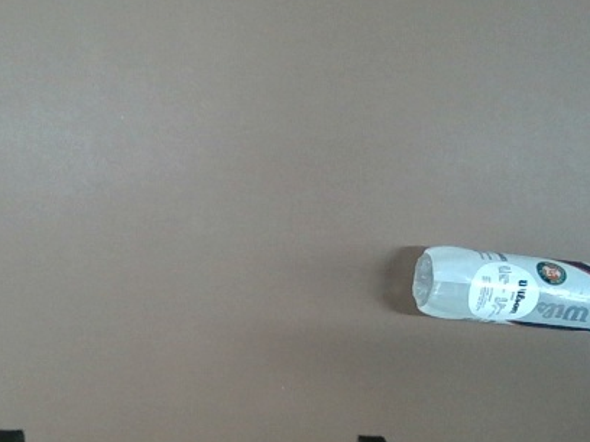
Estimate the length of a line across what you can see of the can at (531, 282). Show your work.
Real size: about 6.9 cm
Opposite edges: (528, 325), (534, 257)
Size in pixels = sqrt((534 - 528)^2 + (325 - 257)^2) = 68 px
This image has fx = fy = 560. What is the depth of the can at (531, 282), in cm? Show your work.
Distance = focal length * real size / size in pixels = 560 * 6.9 / 68 = 56.8 cm
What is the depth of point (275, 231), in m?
0.619
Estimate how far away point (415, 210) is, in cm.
61.7
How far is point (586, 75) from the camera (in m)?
0.599
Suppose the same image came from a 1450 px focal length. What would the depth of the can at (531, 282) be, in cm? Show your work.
Distance = focal length * real size / size in pixels = 1450 * 6.9 / 68 = 147.1 cm
